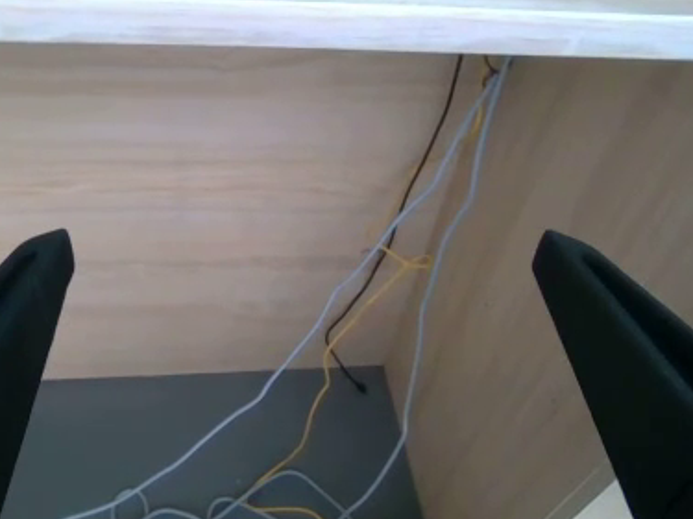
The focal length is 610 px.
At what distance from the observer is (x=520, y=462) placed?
790 mm

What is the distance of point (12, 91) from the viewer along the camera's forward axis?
2.314 feet

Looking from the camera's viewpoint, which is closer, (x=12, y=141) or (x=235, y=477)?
(x=12, y=141)

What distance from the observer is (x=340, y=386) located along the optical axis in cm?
119.0

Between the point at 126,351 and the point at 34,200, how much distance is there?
1.232ft

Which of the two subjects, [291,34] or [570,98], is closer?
[291,34]

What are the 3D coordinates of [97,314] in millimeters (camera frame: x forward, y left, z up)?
(1009, 432, -97)

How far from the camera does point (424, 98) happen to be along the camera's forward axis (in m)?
0.838

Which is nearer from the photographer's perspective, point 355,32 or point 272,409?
point 355,32

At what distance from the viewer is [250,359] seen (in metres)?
1.170

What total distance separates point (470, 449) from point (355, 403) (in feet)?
1.024

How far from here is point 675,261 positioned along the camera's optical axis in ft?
1.845

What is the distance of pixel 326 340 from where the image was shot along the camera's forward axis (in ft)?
3.800

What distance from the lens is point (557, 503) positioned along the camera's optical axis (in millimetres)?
722

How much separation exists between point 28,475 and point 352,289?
639mm

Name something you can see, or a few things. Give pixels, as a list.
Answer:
- loose cables (283,484)

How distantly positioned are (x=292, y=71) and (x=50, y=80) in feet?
0.974

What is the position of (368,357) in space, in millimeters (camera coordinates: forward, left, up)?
(1211, -37, -194)
